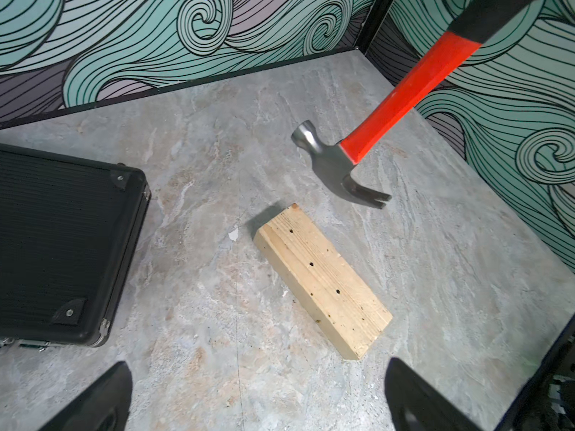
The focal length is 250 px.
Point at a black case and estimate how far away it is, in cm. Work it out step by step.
Location: (15, 246)
Opposite edges: (13, 345), (30, 149)
Size in the image = √((30 - 13)² + (345 - 149)²) = 197 px
True size ≈ 22.3 cm
Distance from the camera = focal length × true size / size in the image = 250 × 22.3 / 197 = 28.3 cm
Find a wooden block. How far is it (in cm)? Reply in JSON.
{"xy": [325, 280], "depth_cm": 33.8}
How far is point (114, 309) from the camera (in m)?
0.298
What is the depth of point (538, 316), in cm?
43.0
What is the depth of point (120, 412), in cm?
8.6
